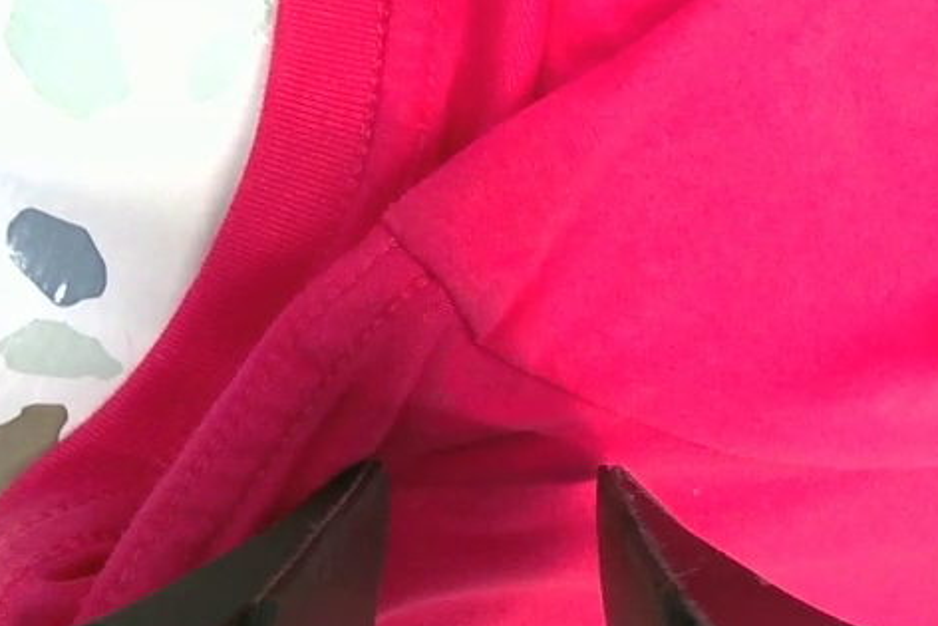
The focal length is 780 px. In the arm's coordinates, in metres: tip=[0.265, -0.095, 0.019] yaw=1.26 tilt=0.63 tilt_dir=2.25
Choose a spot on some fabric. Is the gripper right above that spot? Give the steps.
Fabric: pixel (732, 185)
Going straight down, the gripper lands at: (486, 476)
Offset right in the image ≈ 0.048 m
Offset up in the image ≈ 0.054 m
Image right, in the arm's axes = (cos(yaw), sin(yaw)) = (cos(1.26), sin(1.26)) = (0.306, 0.952)
Image up, in the arm's axes = (-sin(yaw), cos(yaw)) = (-0.952, 0.306)
Move = offset right × image right + offset up × image up = 0.048 × (0.306, 0.952) + 0.054 × (-0.952, 0.306) = (-0.037, 0.062) m
Target = tip + move = (0.265, -0.095) + (-0.037, 0.062) = (0.228, -0.033) m
Distance to move = √((-0.037)² + 0.062²) = 0.072 m
Lined up (within 0.02 m)? 0.072 ≥ 0.02, so no
